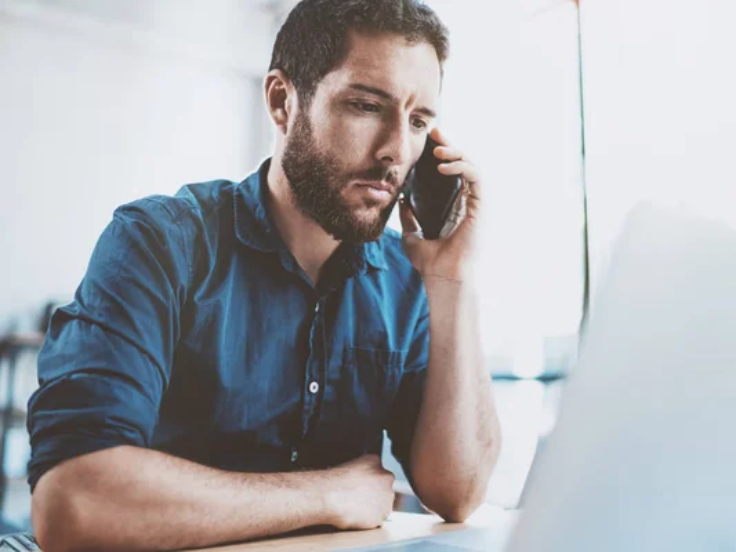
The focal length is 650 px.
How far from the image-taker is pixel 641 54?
157cm

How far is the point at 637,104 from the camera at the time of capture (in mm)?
1552

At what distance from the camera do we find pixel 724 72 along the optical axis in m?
1.37

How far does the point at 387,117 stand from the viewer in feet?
3.42

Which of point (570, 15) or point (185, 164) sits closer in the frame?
point (570, 15)

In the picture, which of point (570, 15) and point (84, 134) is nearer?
point (570, 15)

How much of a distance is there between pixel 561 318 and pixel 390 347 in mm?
742

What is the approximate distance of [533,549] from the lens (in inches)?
9.6

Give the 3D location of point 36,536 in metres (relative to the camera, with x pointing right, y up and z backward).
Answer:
(-0.34, -0.27, -0.67)

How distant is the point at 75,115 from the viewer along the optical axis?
311cm

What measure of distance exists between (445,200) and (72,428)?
68 centimetres

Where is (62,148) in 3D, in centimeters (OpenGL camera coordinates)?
(-145, 61, -306)

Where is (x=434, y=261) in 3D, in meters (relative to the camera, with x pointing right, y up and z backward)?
(0.11, 0.02, -1.08)

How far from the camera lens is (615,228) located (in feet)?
0.90

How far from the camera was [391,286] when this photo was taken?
45.7 inches

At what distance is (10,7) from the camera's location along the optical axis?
3022mm

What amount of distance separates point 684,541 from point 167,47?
3.31 m

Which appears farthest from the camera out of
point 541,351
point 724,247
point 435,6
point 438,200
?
point 435,6

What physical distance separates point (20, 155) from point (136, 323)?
9.52 ft

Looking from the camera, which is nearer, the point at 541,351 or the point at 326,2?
the point at 326,2

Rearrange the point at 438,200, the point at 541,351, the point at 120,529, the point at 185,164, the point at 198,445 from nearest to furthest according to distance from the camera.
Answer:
1. the point at 120,529
2. the point at 198,445
3. the point at 438,200
4. the point at 541,351
5. the point at 185,164

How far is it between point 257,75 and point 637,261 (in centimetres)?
267

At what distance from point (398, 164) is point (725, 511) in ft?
2.80
